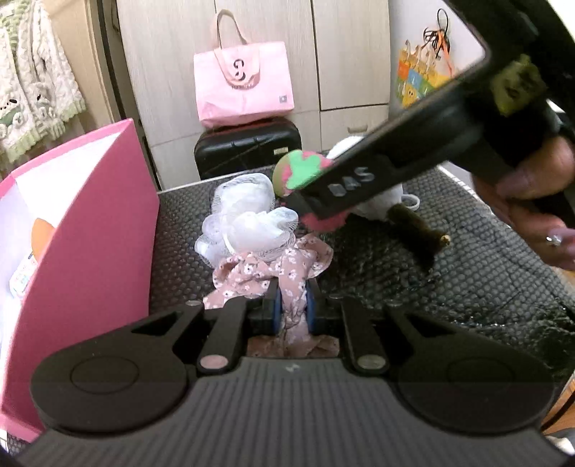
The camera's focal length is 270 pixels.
Operator: Depth reading at pixel (156, 16)? In inches, please.
Robot: Close to 24.8 in.
Operator: Depth reading at pixel (159, 120)? In inches, please.
Robot: Close to 34.3 in.
Operator: Depth reading at pixel (172, 27)? In inches, please.
Robot: Close to 26.7 in.
Operator: Depth reading at pixel (410, 343)? In inches, please.
Robot: Close to 2.6 in.
